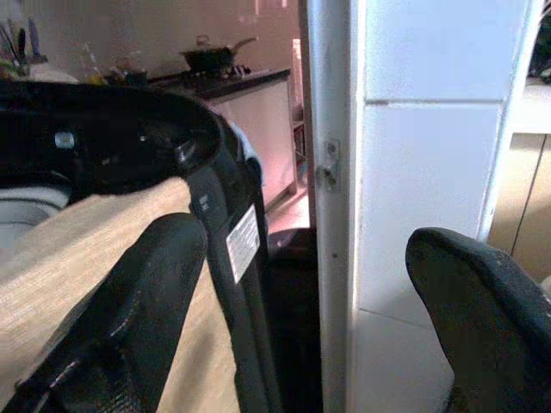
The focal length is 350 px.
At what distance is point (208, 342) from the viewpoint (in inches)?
10.13

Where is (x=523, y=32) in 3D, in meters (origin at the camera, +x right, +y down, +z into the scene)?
(0.188, -0.137, 0.263)

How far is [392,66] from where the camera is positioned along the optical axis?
30.9 cm

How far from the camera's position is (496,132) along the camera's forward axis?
0.30 meters

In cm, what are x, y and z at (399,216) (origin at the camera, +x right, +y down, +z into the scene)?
(13.1, 0.7, 37.5)

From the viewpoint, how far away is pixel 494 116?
0.968ft

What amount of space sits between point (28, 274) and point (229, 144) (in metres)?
0.19

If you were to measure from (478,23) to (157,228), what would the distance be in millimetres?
303

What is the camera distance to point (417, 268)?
9.9cm

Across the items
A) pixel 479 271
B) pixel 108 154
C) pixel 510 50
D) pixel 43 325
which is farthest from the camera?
pixel 108 154

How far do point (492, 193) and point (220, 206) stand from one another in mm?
254

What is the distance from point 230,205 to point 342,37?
0.601 feet

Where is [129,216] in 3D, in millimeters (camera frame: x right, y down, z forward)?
(-85, 4, 196)

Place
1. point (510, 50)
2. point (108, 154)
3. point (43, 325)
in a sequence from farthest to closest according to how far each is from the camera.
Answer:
point (108, 154)
point (510, 50)
point (43, 325)

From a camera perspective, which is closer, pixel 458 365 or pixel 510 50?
pixel 458 365

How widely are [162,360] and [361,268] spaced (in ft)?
1.24

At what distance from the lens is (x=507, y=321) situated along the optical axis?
0.06m

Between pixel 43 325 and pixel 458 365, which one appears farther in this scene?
pixel 43 325

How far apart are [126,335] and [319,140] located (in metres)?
0.33

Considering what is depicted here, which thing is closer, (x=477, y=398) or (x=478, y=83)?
(x=477, y=398)

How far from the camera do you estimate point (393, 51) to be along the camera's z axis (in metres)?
0.30

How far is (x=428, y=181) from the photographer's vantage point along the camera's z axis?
344 mm

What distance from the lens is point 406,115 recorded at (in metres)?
0.32
